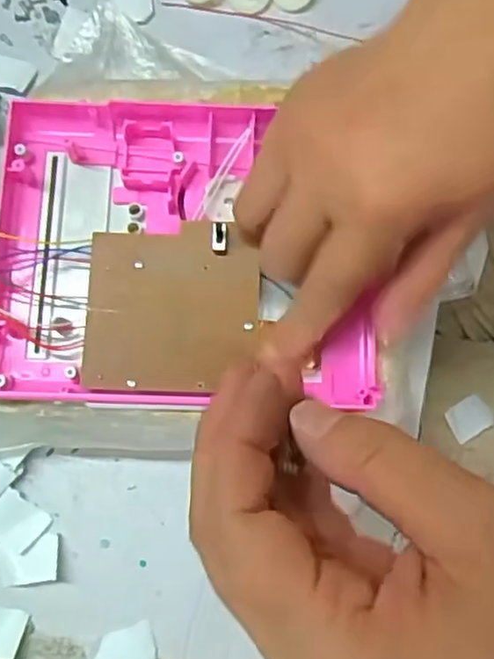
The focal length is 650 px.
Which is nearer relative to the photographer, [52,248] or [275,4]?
[52,248]

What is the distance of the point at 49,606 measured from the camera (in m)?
0.294

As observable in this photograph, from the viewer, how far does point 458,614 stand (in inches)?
5.95

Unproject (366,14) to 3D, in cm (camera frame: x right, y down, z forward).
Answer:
(6.4, -17.0, 34.3)

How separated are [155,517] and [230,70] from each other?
226 mm

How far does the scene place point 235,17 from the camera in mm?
343

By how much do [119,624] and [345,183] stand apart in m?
0.213

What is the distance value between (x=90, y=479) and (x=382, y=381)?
14.1 centimetres

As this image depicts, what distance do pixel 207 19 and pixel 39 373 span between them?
208 millimetres

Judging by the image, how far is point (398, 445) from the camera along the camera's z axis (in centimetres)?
16.9

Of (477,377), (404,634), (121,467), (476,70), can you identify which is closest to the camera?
(404,634)

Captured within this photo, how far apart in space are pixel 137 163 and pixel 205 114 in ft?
0.126

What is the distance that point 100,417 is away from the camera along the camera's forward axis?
10.76 inches

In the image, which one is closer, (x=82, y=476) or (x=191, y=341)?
(x=191, y=341)

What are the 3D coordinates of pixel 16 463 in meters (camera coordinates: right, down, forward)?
(-0.104, 0.060, 0.296)

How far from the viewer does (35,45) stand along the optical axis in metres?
0.341

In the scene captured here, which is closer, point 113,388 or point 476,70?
point 476,70

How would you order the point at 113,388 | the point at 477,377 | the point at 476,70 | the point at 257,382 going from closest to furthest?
the point at 257,382 → the point at 476,70 → the point at 113,388 → the point at 477,377

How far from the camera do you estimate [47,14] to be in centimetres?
34.3

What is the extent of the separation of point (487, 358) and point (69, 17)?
12.31 inches

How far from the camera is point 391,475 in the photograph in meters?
0.164

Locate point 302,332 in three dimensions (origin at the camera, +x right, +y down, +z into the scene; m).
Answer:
(0.022, 0.001, 0.257)

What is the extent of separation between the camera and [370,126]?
22.1 centimetres
